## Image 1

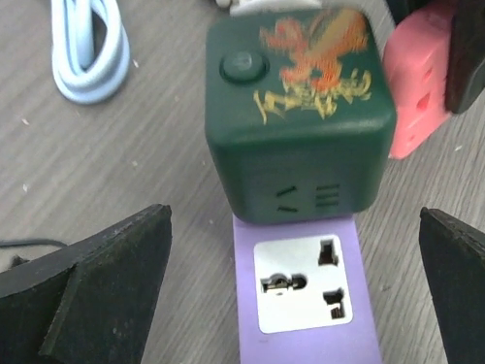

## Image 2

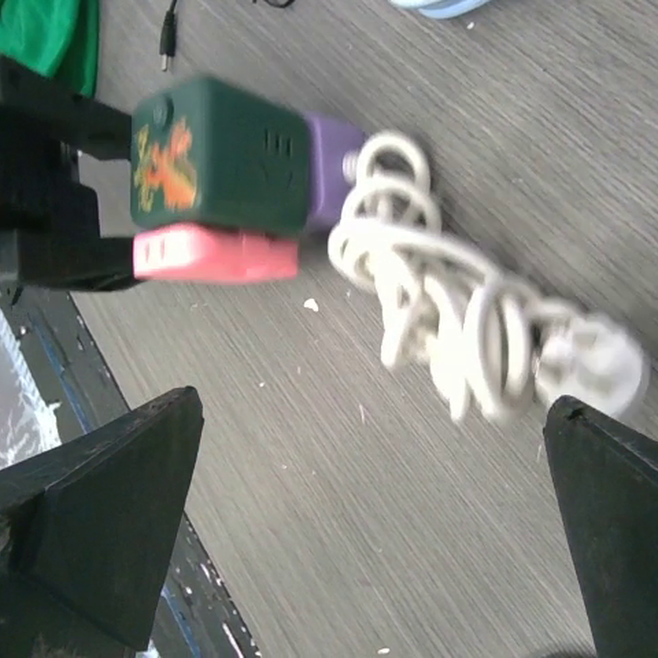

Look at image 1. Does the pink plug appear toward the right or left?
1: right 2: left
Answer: 1
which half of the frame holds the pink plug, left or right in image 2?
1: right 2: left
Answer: 2
